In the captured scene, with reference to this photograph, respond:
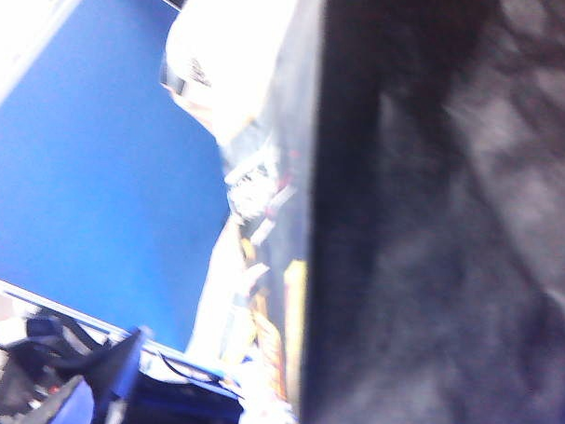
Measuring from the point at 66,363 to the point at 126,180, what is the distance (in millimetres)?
342

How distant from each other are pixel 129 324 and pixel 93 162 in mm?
253

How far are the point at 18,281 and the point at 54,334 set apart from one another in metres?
0.183

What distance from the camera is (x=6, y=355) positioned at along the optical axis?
1.284 ft

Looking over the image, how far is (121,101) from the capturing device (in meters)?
0.722

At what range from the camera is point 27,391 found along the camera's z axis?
38.9 centimetres

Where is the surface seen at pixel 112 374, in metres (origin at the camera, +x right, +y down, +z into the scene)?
(-0.163, 0.155, 0.409)

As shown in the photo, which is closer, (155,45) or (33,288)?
(33,288)

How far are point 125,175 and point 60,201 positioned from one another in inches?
4.11

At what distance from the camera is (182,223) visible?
2.367 ft

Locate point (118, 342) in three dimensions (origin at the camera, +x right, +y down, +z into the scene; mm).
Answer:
(-169, 135, 443)

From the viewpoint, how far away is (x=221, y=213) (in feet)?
2.533

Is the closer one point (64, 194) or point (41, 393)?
point (41, 393)

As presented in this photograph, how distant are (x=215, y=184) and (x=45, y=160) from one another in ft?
0.890

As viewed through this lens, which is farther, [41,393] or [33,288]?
[33,288]

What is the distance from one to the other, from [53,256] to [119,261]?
0.087m

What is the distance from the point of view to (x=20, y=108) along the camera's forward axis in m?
0.626

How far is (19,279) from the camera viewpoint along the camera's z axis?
56.4cm

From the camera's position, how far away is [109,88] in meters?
0.717

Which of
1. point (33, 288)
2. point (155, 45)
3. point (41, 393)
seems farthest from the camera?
point (155, 45)

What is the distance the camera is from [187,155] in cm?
76.5

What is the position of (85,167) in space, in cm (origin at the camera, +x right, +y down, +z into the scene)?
(-29.9, -6.8, 65.3)

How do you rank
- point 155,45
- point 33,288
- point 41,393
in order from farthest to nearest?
point 155,45
point 33,288
point 41,393
